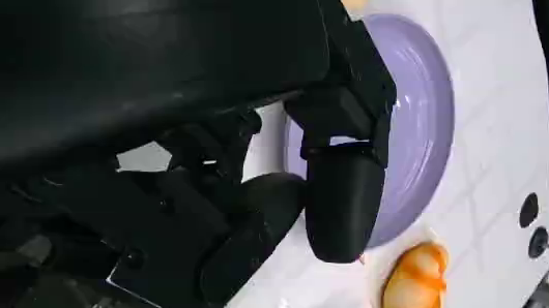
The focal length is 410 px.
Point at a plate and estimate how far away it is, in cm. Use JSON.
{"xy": [426, 127], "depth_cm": 39.5}
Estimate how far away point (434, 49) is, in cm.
35.3
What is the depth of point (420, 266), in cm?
42.6
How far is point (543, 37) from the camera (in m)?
0.751
